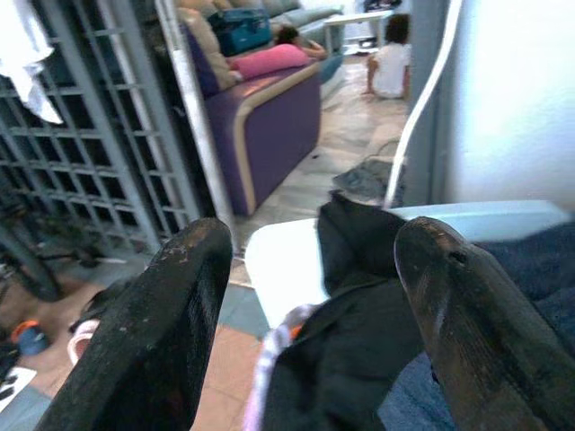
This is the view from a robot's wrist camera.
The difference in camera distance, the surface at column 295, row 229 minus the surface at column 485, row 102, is -275 millimeters.
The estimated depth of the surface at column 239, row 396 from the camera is 879 millimeters.
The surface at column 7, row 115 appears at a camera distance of 1190 millimeters.
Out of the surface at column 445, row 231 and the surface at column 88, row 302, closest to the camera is the surface at column 445, row 231.
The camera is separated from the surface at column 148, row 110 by 986 millimeters.
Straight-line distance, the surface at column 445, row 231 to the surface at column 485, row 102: 679 millimeters.
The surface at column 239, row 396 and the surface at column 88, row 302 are 601 millimeters apart.
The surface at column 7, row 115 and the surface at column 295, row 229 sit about 1284 millimeters from each other.
